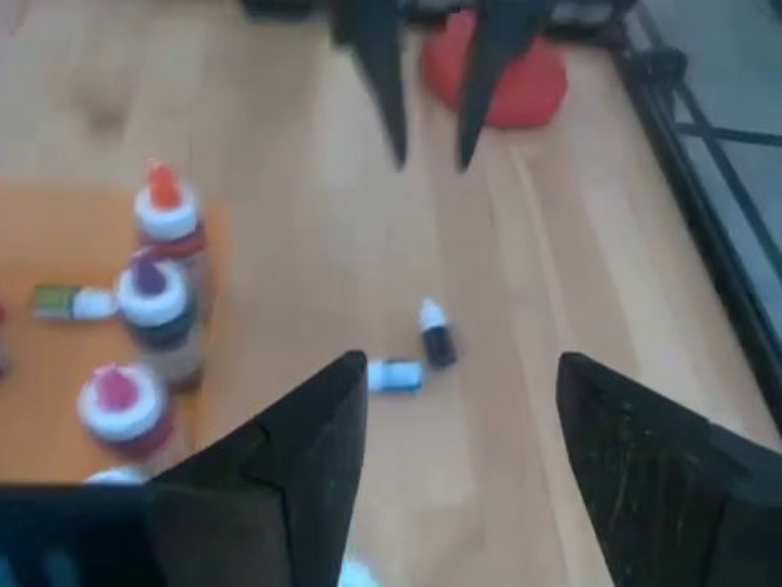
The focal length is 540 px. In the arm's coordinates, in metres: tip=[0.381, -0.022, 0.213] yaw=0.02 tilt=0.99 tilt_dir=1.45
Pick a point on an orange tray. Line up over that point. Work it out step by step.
Orange tray: pixel (35, 234)
Going straight down, the gripper lands at: (342, 565)
Error right in the picture ≈ -0.196 m
Error up in the picture ≈ 0.165 m
Picture right, in the arm's axes = (cos(yaw), sin(yaw)) = (cos(0.02), sin(0.02)) = (1.000, 0.020)
Picture up, in the arm's axes = (-sin(yaw), cos(yaw)) = (-0.020, 1.000)
Move = error right × picture right + error up × picture up = -0.196 × (1.000, 0.020) + 0.165 × (-0.020, 1.000) = (-0.199, 0.161) m
Target = tip + move = (0.381, -0.022) + (-0.199, 0.161) = (0.182, 0.139) m
Distance to move = √((-0.199)² + 0.161²) = 0.256 m
Lined up before the move (within 0.02 m)? 0.256 ≥ 0.02, so no
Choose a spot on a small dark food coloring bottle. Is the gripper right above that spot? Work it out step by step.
Small dark food coloring bottle: pixel (439, 349)
Going straight down, the gripper lands at: (342, 565)
Error right in the picture ≈ 0.053 m
Error up in the picture ≈ 0.129 m
Picture right, in the arm's axes = (cos(yaw), sin(yaw)) = (cos(0.02), sin(0.02)) = (1.000, 0.020)
Picture up, in the arm's axes = (-sin(yaw), cos(yaw)) = (-0.020, 1.000)
Move = error right × picture right + error up × picture up = 0.053 × (1.000, 0.020) + 0.129 × (-0.020, 1.000) = (0.050, 0.130) m
Target = tip + move = (0.381, -0.022) + (0.050, 0.130) = (0.431, 0.108) m
Distance to move = √(0.050² + 0.130²) = 0.139 m
Lined up (within 0.02 m)? 0.139 ≥ 0.02, so no
